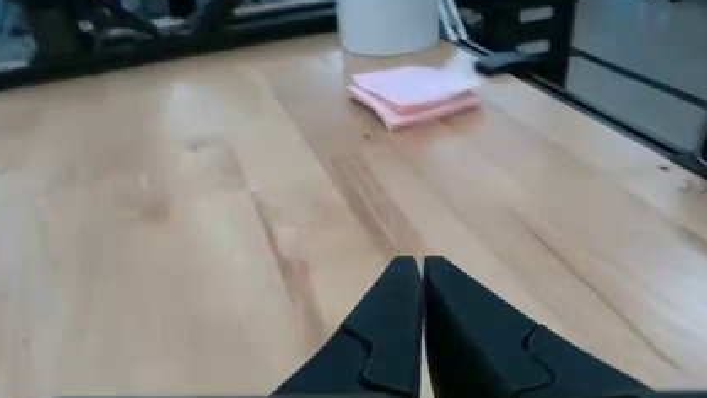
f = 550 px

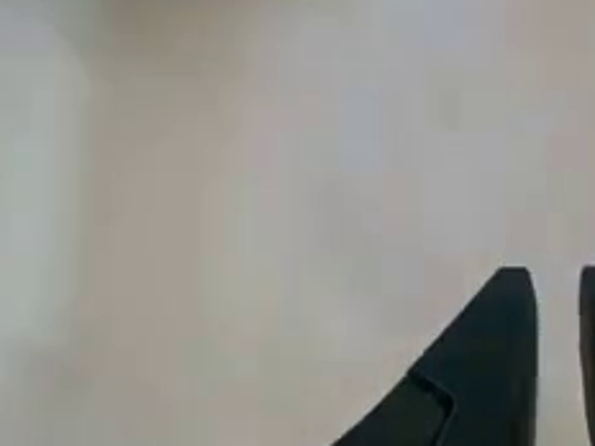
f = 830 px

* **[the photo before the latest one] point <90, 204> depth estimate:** 325 mm
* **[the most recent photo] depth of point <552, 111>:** 233 mm
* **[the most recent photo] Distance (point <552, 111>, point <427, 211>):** 47 mm
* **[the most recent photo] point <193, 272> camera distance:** 245 mm
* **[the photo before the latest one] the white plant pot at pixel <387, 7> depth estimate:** 480 mm
